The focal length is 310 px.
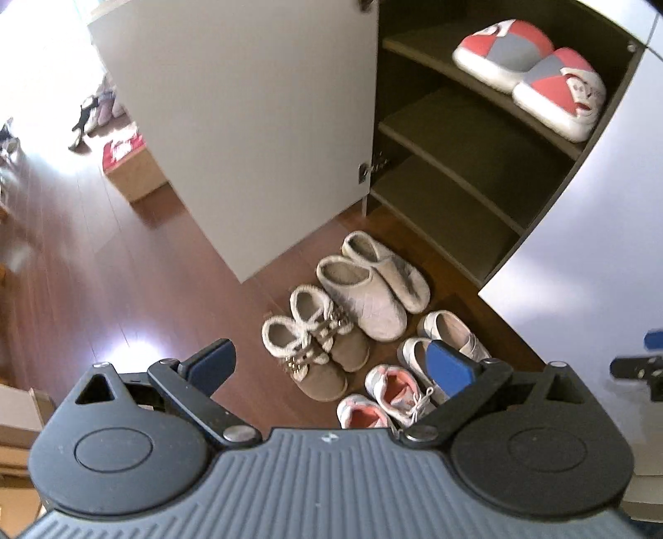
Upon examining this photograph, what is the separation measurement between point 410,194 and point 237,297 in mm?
515

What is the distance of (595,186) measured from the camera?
0.981 feet

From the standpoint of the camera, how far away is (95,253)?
2.881 ft

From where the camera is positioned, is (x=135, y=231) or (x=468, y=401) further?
(x=135, y=231)

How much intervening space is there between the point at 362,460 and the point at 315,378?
2.080ft

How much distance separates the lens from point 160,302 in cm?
78.8

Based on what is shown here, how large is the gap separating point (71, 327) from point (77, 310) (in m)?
0.063

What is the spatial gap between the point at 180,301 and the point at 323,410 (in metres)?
0.480

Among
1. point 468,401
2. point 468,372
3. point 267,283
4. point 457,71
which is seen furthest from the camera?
point 267,283

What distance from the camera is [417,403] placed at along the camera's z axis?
22.63 inches

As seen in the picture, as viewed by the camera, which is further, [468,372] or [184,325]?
[184,325]

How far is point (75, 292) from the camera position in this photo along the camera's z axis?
32.18 inches

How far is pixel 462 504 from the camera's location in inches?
1.54

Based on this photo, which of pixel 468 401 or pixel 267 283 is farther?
pixel 267 283

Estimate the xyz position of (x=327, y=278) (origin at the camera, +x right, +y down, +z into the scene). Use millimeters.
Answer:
(-18, 12, 785)

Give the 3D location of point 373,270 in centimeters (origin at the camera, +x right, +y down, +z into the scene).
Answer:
(8.9, -0.8, 72.8)

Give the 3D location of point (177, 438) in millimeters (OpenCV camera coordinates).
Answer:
(-34, 36, 55)

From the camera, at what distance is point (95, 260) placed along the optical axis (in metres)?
0.865

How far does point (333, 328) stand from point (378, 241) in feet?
0.939

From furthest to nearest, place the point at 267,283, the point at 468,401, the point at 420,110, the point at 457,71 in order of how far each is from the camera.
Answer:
1. the point at 267,283
2. the point at 420,110
3. the point at 457,71
4. the point at 468,401

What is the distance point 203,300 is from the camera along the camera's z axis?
785 mm

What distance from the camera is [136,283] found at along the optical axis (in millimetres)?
818

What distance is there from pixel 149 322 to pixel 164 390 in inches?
33.24
